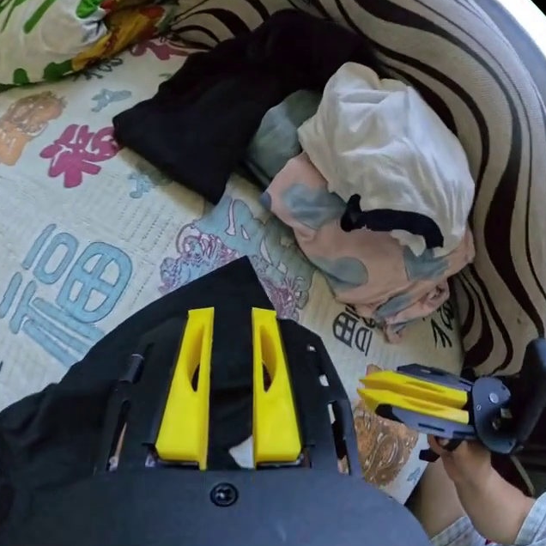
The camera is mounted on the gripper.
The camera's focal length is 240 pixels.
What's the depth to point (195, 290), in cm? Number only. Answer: 21.4
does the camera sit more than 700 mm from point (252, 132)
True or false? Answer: false
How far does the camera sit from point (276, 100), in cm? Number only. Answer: 26.8
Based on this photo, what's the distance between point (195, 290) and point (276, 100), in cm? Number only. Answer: 25.5
